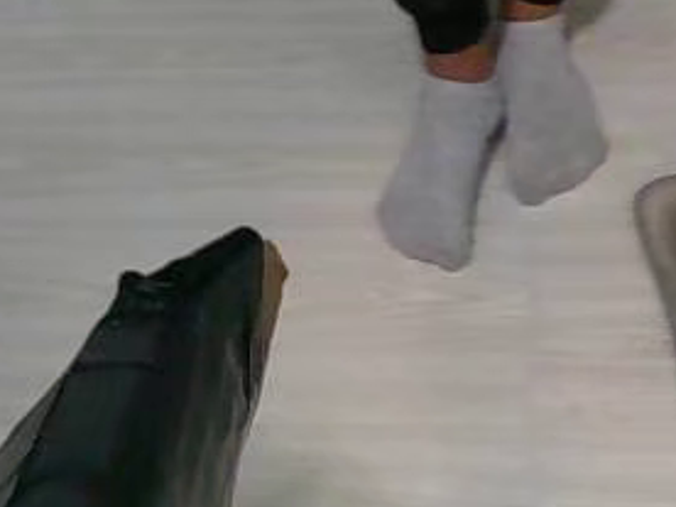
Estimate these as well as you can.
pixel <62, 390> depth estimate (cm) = 8.0
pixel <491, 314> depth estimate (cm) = 82.9
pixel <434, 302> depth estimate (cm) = 84.5
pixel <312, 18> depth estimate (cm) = 102.9
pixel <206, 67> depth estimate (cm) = 102.1
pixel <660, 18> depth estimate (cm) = 94.4
